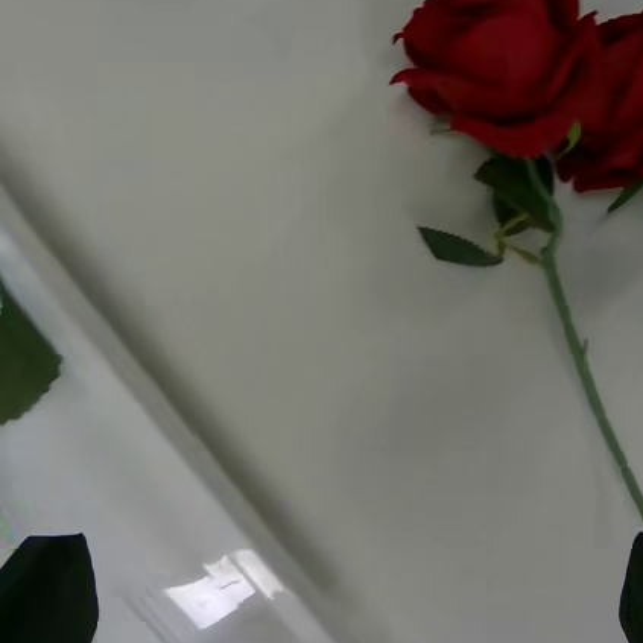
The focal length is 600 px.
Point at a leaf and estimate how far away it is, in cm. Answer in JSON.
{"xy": [449, 248], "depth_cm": 31.3}
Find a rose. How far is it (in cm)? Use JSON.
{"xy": [502, 60], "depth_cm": 23.7}
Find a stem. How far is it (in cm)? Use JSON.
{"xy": [547, 262], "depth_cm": 32.6}
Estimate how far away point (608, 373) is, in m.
0.343
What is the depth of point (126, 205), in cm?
27.8
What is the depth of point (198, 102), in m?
0.280
